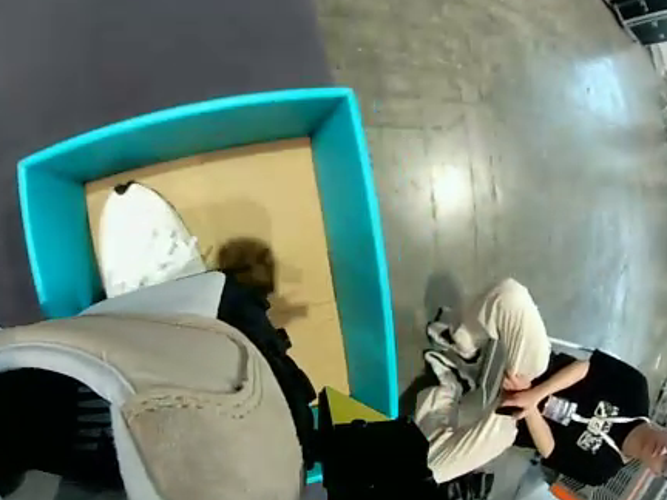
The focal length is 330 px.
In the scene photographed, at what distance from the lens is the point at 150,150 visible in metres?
0.274

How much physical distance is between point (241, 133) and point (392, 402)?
311mm

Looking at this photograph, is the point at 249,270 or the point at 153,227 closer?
the point at 153,227

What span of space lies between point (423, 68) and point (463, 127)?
33.6cm

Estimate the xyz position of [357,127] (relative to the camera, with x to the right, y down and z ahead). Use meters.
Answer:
(0.022, -0.103, 0.260)

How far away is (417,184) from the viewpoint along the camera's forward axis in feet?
4.418

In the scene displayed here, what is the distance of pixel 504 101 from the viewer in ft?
4.912

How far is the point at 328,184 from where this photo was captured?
13.95 inches

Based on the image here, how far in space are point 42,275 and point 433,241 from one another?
138.5 cm

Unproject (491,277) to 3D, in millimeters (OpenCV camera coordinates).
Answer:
(823, 127, 1540)

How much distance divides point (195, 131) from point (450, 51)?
63.00 inches

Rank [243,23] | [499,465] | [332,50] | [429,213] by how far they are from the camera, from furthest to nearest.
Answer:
[499,465]
[429,213]
[332,50]
[243,23]

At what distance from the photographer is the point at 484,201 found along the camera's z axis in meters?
1.480

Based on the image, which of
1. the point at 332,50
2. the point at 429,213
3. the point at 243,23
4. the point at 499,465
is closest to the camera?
the point at 243,23

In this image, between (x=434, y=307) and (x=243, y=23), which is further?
(x=434, y=307)

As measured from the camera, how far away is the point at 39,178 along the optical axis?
0.196m

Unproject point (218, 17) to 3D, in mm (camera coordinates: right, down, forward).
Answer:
(-143, -319, 337)

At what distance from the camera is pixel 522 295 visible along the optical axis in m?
0.889

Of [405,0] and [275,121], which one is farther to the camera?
[405,0]

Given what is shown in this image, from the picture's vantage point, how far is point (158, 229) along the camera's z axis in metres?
0.281

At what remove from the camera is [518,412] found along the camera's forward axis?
83.1cm

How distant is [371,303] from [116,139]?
0.892 ft

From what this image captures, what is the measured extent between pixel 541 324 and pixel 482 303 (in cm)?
23.6
